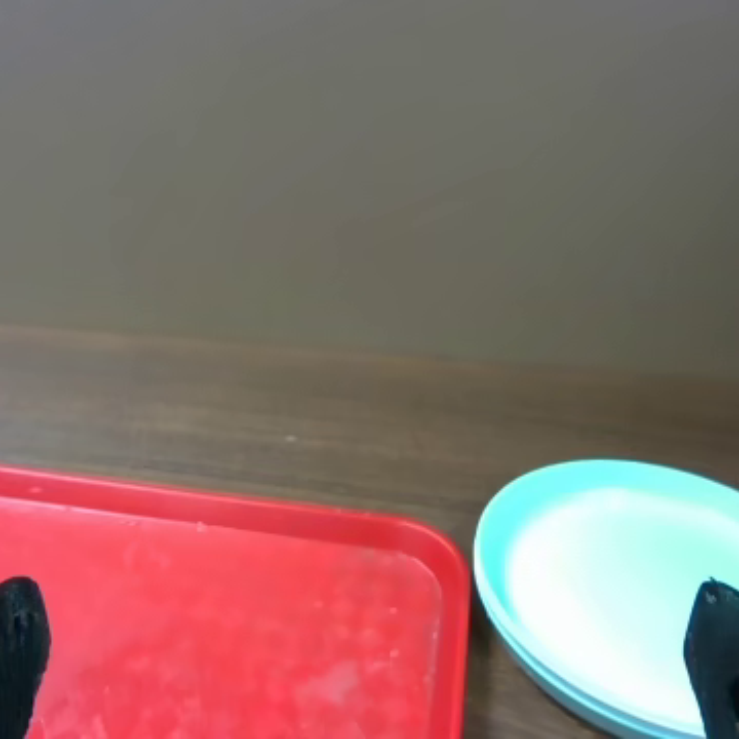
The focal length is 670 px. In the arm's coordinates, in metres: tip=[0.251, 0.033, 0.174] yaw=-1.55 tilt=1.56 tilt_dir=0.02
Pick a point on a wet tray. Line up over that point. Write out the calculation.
Wet tray: at (257, 616)
Where the gripper would land: below the picture
Error right in the picture ≈ -0.056 m
Error up in the picture ≈ 0.179 m
Picture right, in the arm's axes = (cos(yaw), sin(yaw)) = (cos(-1.55), sin(-1.55)) = (0.021, -1.000)
Picture up, in the arm's axes = (-sin(yaw), cos(yaw)) = (1.000, 0.021)
Move = error right * picture right + error up * picture up = -0.056 * (0.021, -1.000) + 0.179 * (1.000, 0.021) = (0.178, 0.060) m
New position = tip + move = (0.251, 0.033) + (0.178, 0.060) = (0.429, 0.093) m
Length of the move = sqrt(0.178^2 + 0.060^2) = 0.188 m
Lined up already (within 0.02 m)? 0.188 >= 0.02, so no
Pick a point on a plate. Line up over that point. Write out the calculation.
Plate: at (608, 532)
Where the gripper would land: below the picture
Error right in the picture ≈ 0.140 m
Error up in the picture ≈ 0.243 m
Picture right, in the arm's axes = (cos(yaw), sin(yaw)) = (cos(-1.55), sin(-1.55)) = (0.021, -1.000)
Picture up, in the arm's axes = (-sin(yaw), cos(yaw)) = (1.000, 0.021)
Move = error right * picture right + error up * picture up = 0.140 * (0.021, -1.000) + 0.243 * (1.000, 0.021) = (0.246, -0.135) m
New position = tip + move = (0.251, 0.033) + (0.246, -0.135) = (0.497, -0.102) m
Length of the move = sqrt(0.246^2 + (-0.135)^2) = 0.281 m
Lined up already (within 0.02 m)? 0.281 >= 0.02, so no
